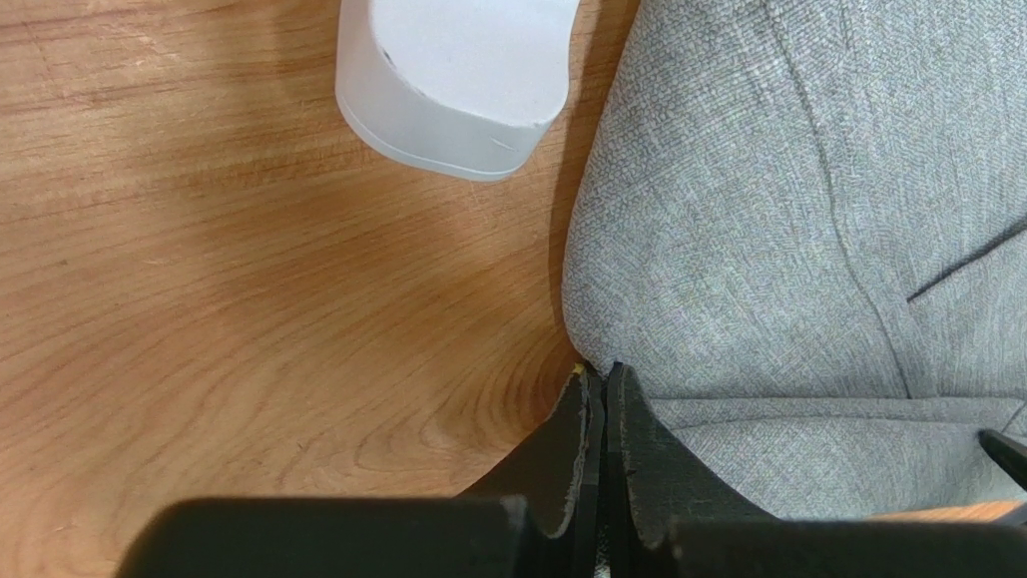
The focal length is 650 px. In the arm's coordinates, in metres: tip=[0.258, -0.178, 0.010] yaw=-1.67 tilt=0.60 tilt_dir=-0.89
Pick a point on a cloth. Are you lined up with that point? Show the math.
Cloth: at (912, 170)
Spot straight below the gripper: (600, 374)
Offset right in the image ≈ 0.085 m
Offset up in the image ≈ 0.040 m
Image right, in the arm's axes = (cos(yaw), sin(yaw)) = (cos(-1.67), sin(-1.67)) = (-0.099, -0.995)
Image up, in the arm's axes = (-sin(yaw), cos(yaw)) = (0.995, -0.099)
Move = offset right * image right + offset up * image up = 0.085 * (-0.099, -0.995) + 0.040 * (0.995, -0.099) = (0.031, -0.089) m
New position = tip + move = (0.258, -0.178) + (0.031, -0.089) = (0.289, -0.267) m
Length of the move = sqrt(0.031^2 + (-0.089)^2) = 0.094 m
Lined up (within 0.02 m)? 0.094 >= 0.02, so no
